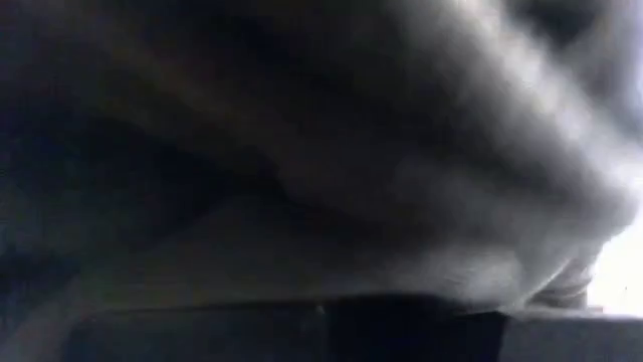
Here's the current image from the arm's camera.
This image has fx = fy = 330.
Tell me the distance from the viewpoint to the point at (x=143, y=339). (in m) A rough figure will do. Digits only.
0.04

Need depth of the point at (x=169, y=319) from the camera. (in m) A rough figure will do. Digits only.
0.04

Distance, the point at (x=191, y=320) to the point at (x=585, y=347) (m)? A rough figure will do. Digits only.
0.04

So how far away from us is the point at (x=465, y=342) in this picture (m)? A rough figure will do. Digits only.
0.04

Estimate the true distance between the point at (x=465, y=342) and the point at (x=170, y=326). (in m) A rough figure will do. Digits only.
0.04

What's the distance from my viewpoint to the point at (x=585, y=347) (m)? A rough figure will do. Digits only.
0.04

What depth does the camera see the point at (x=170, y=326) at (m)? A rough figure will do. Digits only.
0.04

